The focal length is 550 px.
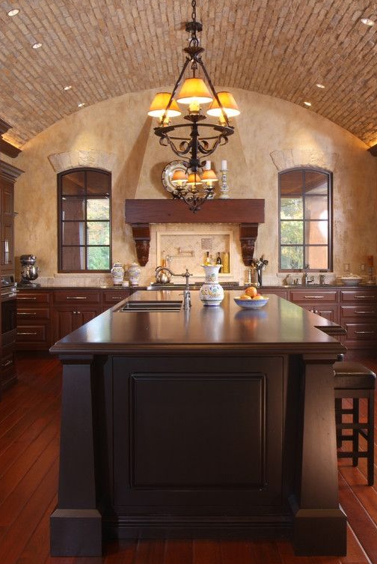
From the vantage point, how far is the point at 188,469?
8.78 ft

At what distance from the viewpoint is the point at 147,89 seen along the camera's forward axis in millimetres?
7899

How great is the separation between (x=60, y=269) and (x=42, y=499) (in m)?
5.27

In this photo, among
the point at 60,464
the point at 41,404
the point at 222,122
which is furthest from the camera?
the point at 41,404

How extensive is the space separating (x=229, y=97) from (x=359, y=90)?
368cm

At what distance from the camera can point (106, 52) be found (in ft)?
21.0

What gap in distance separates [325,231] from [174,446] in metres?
6.03

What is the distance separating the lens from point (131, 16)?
5.70 metres

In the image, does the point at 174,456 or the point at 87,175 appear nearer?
the point at 174,456

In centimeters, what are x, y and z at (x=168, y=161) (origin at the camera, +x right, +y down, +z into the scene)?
(-28, -168, 766)

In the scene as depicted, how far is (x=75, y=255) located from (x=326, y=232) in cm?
371

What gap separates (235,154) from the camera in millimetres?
7630

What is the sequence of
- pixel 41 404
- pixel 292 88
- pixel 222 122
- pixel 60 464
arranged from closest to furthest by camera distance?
pixel 60 464, pixel 222 122, pixel 41 404, pixel 292 88

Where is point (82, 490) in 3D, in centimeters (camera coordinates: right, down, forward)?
(-48, 94, 257)

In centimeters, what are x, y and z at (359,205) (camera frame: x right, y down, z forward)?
(248, -111, 796)

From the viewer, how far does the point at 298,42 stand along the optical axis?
234 inches

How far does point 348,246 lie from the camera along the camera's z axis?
8.02 meters

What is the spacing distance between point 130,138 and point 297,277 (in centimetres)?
314

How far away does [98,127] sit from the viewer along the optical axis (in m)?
7.94

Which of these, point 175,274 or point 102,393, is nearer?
point 102,393

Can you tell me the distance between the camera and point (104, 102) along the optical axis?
7.90m

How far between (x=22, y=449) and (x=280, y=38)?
4.88 metres

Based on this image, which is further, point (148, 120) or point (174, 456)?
point (148, 120)
